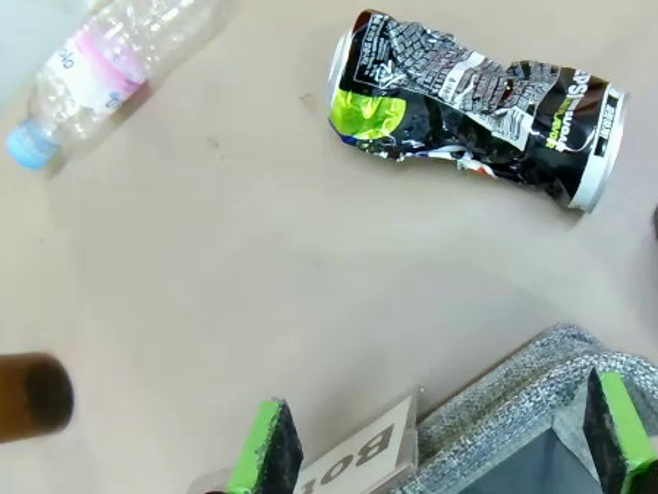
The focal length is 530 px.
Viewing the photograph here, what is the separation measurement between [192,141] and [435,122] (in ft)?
0.46

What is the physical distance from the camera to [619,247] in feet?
0.71

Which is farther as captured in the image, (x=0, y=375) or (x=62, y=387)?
(x=62, y=387)

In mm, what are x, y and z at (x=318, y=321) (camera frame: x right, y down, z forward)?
(-5, 36, 255)

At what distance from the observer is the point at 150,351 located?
0.926ft

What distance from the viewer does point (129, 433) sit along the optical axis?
0.928 feet

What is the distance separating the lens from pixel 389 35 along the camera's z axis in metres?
0.21

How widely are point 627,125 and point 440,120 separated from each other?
0.315 feet

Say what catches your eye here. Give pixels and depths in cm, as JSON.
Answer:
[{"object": "crushed black can", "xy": [475, 109], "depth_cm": 20.2}]

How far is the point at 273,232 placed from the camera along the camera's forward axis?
0.27 m

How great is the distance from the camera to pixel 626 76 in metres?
0.22

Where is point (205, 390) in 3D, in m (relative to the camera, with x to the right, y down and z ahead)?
(-0.065, 0.076, 0.270)

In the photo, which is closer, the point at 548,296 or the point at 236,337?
the point at 548,296

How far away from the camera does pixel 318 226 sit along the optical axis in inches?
10.22

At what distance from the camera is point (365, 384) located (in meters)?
0.24

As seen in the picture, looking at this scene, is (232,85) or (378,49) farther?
(232,85)

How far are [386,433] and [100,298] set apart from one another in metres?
0.19

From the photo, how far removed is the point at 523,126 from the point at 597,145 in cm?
3.0
